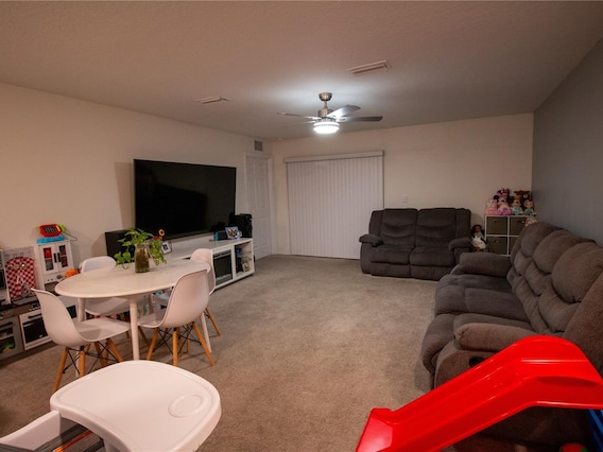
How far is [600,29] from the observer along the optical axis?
2.22 metres

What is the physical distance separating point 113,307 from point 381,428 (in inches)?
97.3

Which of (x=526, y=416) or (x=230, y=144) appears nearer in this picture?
(x=526, y=416)

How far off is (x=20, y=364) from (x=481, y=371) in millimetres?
3641

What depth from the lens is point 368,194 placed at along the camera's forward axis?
19.8 feet

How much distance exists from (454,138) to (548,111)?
1.49 meters

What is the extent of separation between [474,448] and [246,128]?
16.8ft

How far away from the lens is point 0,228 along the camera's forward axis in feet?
9.89

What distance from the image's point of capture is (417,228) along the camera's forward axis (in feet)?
17.3

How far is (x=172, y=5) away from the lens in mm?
1884

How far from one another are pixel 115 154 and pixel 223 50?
2311 millimetres

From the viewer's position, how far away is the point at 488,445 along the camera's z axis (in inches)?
66.0

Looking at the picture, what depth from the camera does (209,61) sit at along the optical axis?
8.73 ft

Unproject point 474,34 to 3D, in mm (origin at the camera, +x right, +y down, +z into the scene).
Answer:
(1281, -1422, 2285)

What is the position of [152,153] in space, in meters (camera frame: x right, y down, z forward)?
(-2.06, -1.01, 4.40)

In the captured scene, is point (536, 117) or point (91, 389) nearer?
point (91, 389)

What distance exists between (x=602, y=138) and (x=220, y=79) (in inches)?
130

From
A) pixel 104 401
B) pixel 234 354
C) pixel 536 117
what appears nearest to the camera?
pixel 104 401

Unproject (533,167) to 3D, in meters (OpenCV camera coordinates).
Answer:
(3.63, -0.92, 4.79)

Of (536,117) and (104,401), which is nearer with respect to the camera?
(104,401)

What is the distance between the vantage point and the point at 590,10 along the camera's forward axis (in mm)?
1978

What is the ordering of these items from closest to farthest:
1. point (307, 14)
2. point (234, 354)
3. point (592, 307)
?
point (592, 307) < point (307, 14) < point (234, 354)

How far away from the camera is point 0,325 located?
282 cm
